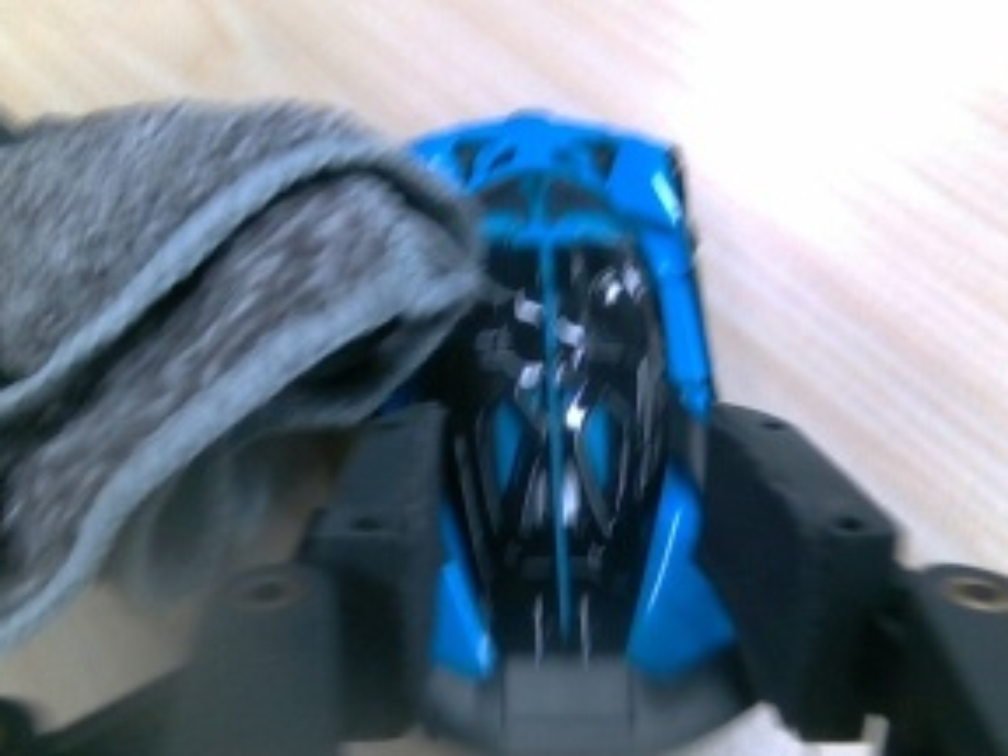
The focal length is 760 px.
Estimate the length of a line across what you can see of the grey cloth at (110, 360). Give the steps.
Physical span ≈ 8.3 cm
Opposite edges: (31, 129), (188, 586)
Span in pixels = √((188 - 31)² + (586 - 129)²) = 483 px
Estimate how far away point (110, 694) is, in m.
0.129
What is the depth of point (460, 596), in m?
0.097
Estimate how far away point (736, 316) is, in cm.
17.4
